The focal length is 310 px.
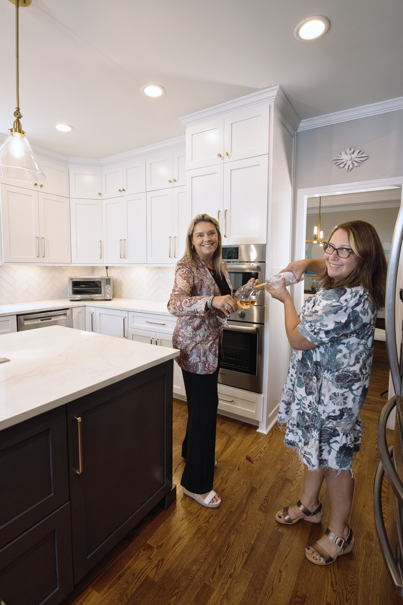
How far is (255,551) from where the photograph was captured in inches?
60.6

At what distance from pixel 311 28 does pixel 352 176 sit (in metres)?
1.28

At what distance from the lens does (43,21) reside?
1.63 m

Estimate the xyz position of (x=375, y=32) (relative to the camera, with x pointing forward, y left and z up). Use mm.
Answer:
(1709, -975, 1521)

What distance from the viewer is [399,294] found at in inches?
86.3

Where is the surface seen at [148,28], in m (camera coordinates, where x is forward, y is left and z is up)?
(1.68, 0.30, 1.55)

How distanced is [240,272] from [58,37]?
1945mm

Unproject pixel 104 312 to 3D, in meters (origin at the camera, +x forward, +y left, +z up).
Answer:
(3.63, 1.16, -0.11)

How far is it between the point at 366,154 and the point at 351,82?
60 centimetres

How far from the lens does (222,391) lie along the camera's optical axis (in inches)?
110

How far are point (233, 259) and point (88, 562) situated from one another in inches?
81.6

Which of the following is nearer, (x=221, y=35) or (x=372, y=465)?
(x=221, y=35)

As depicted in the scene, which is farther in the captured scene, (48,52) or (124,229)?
(124,229)

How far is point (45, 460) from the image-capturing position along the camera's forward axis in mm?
1066

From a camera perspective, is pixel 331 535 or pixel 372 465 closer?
pixel 331 535

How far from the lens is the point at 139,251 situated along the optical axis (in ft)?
11.9

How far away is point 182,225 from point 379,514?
9.37 ft

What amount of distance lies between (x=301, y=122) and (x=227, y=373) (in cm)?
239

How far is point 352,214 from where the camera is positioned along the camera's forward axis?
6523 mm

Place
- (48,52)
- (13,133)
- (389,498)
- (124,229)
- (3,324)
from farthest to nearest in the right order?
(124,229), (3,324), (48,52), (13,133), (389,498)

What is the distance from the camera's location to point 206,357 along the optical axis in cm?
167

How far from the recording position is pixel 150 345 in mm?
1710

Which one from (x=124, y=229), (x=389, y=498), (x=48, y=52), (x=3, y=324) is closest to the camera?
(x=389, y=498)
